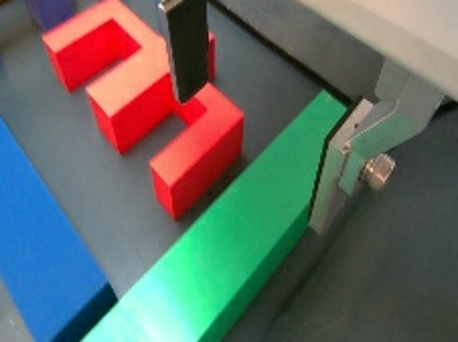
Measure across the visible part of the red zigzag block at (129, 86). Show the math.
Real span ≈ 16.0 cm
Opposite edges: (66, 23), (218, 175)
Apparent span = √((218 - 66)² + (175 - 23)²) = 215 px
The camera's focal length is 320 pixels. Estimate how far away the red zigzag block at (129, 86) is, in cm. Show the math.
Depth = focal length × real span / apparent span = 320 × 16.0 / 215 = 23.8 cm
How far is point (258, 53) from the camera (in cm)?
30.0
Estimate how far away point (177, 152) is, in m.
0.204
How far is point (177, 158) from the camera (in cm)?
20.2
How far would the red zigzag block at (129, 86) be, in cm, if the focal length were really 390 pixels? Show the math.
Depth = focal length × real span / apparent span = 390 × 16.0 / 215 = 29.0 cm
